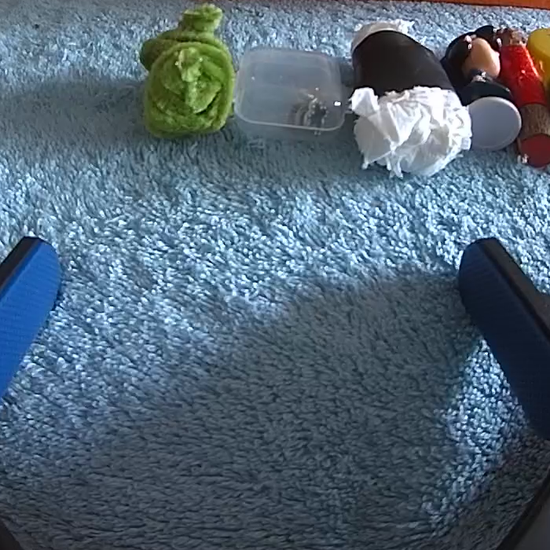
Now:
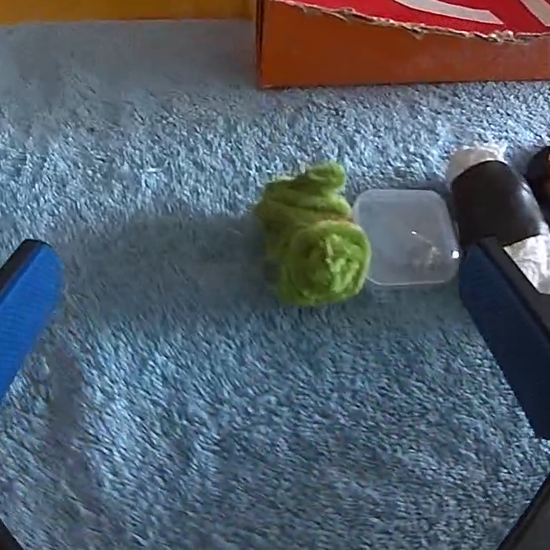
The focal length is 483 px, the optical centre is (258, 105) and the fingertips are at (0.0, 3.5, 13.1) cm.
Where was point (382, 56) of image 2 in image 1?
out of view
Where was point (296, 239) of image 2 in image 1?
[159, 59]
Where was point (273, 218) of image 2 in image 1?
[148, 52]
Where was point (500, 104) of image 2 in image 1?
[431, 17]
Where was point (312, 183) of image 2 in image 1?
[187, 19]
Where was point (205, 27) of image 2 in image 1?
out of view
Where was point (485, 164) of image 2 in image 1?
[384, 33]
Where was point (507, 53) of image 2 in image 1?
out of view
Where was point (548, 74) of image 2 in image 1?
out of view
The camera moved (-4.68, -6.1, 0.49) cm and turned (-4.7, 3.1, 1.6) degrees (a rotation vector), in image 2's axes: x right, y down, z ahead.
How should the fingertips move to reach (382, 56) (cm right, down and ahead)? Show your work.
Match in image 1: out of view, so can't triangulate
Depth ≈ 19.6 cm
Right of the camera ≈ 5.2 cm
Down from the camera ≈ -2.1 cm
Offset = (right, down, depth) − fingertips = (5.2, -2.1, 19.6) − (0.0, 3.5, 13.1) = (5.2, -5.6, 6.5) cm
Is that point where the fingertips would close? no
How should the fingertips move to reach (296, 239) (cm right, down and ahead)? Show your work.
Match in image 1: (159, 59)
Lens distortion: small
Without the rotation = (159, 59) rotated by (4.7, -3.1, -1.6) degrees = (128, 21)
Disparity in y = 21 − 239 = -218 px
Pixels from centre = 21 − 105 = -84 px
Depth = (focal length × move down − pixels from centre × move ahead) ÷ disparity = (483 × (-6.1) − (-84) × 0.49) ÷ (-218) = (-2946.3 − (-41.16)) ÷ (-218) = -2905.14 ÷ (-218) = 13.3 cm
Right of the camera = (x − centre x) × depth ÷ focal length = (296 − 258) × 13.3 ÷ 483 = 1.0 cm
Down from the camera = (y − centre y) × depth ÷ focal length = (239 − 105) × 13.3 ÷ 483 = 3.7 cm
Offset = (right, down, depth) − fingertips = (1.0, 3.7, 13.3) − (0.0, 3.5, 13.1) = (1.0, 0.2, 0.2) cm
Is that point where the fingertips would close? yes
